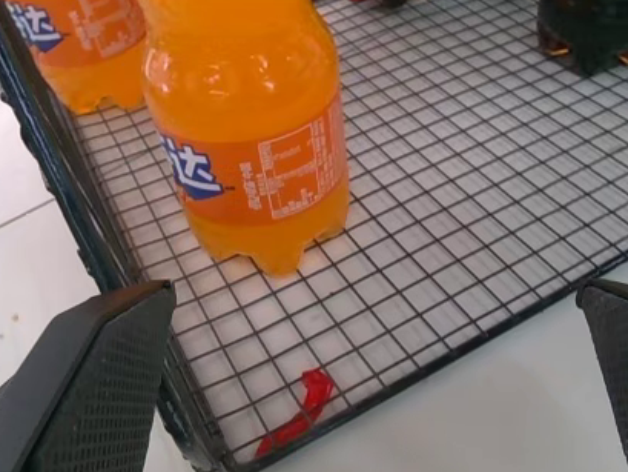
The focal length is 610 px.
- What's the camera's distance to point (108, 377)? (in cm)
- 8 cm
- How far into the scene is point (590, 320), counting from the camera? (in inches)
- 4 in
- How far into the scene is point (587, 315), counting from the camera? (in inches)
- 4 in
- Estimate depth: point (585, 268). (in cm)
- 21 cm
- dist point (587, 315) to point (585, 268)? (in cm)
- 12 cm
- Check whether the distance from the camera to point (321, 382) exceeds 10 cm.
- yes
